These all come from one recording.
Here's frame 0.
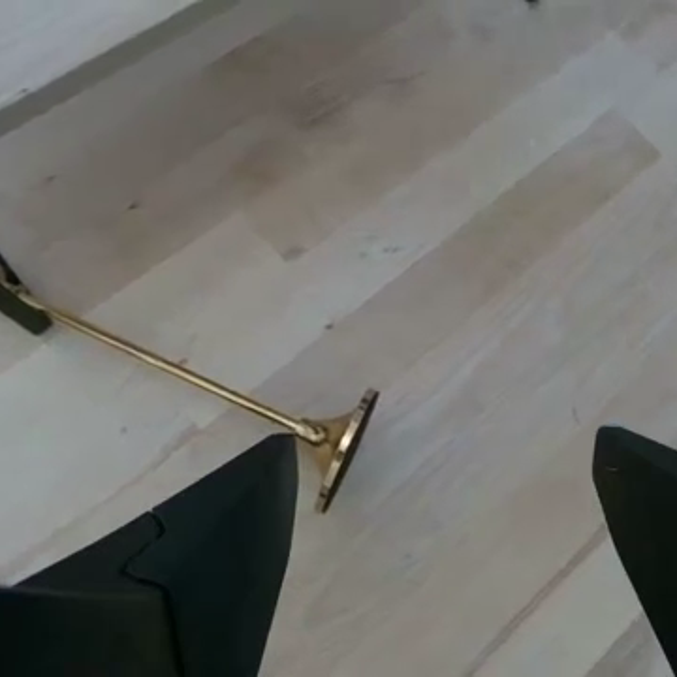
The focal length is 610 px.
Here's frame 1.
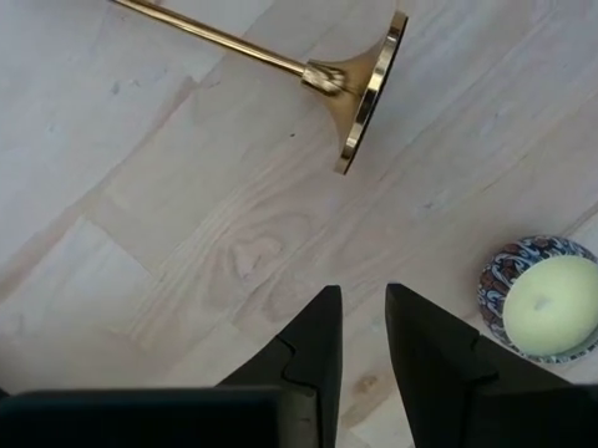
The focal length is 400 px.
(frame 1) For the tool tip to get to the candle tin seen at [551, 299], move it 10.2 centimeters right, 4.5 centimeters down and 7.8 centimeters forward.
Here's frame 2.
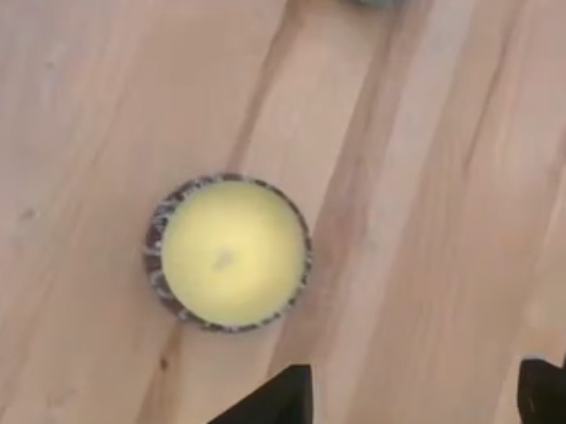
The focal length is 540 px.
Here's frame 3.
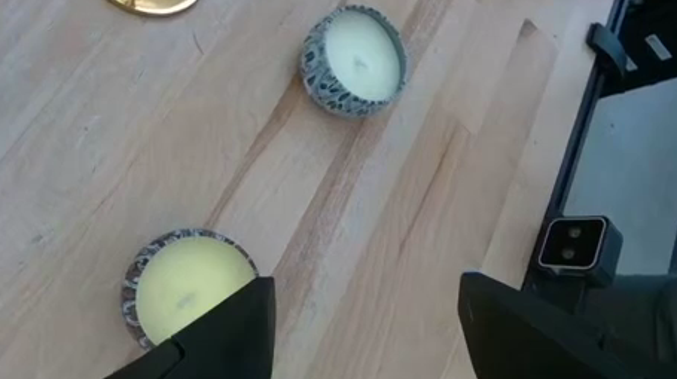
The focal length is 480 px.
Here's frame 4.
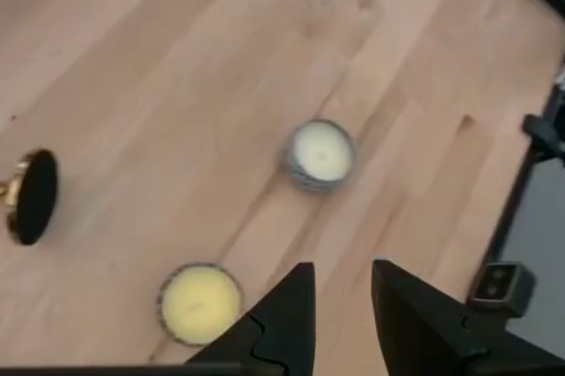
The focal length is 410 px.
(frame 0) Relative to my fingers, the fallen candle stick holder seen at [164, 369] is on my left.
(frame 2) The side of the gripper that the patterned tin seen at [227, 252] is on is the left.
